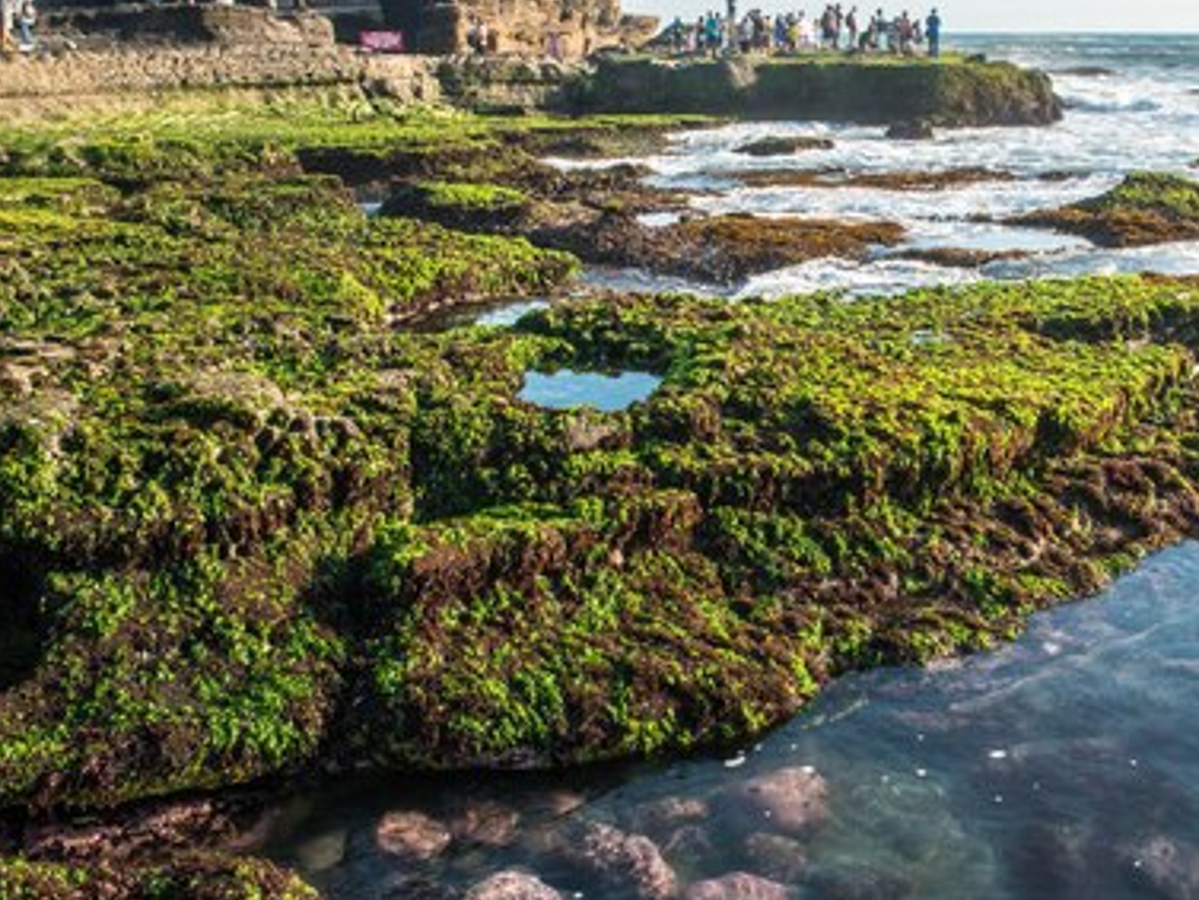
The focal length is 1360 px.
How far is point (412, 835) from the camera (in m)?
5.035
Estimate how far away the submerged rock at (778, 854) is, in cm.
499.6
